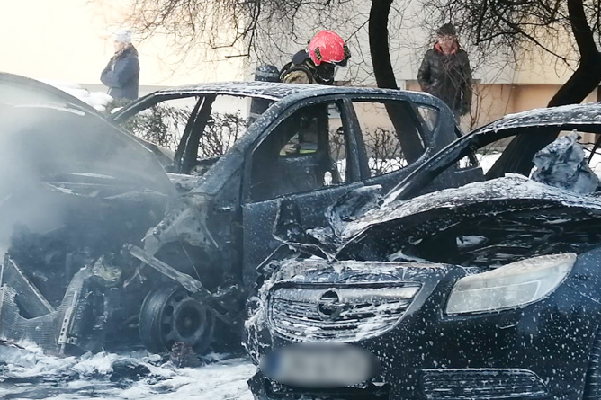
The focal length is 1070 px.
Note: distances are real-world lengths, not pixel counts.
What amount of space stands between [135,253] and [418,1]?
12695 millimetres

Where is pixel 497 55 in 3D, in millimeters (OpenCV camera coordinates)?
(2952, -2166, 15987)

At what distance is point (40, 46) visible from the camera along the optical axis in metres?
17.1

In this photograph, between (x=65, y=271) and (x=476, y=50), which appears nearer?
(x=65, y=271)

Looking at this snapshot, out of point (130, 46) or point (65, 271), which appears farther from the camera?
point (130, 46)

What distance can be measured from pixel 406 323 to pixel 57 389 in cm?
227

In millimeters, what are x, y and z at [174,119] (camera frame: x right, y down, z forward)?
(-1093, -700, 9195)

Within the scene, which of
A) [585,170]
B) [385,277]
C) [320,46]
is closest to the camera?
[385,277]

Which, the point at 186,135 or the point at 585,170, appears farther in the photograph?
the point at 186,135

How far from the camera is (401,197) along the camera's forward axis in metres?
5.55

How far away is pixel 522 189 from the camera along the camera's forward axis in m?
4.63

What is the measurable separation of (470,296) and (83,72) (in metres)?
14.2

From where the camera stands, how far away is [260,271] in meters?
6.01

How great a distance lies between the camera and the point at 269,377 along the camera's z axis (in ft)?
14.7

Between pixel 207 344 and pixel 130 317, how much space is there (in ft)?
1.58

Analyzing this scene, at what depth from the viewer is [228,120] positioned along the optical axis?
10092 millimetres

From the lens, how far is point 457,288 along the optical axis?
4132 mm

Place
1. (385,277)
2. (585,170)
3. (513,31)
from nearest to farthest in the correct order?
(385,277)
(585,170)
(513,31)

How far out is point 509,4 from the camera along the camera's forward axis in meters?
12.2

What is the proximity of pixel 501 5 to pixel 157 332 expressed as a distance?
767 centimetres

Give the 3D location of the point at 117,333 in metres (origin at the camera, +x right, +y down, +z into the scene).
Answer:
(-1.04, 0.75, 6.02)

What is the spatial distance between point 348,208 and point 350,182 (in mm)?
1415

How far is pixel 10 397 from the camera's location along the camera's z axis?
536 centimetres
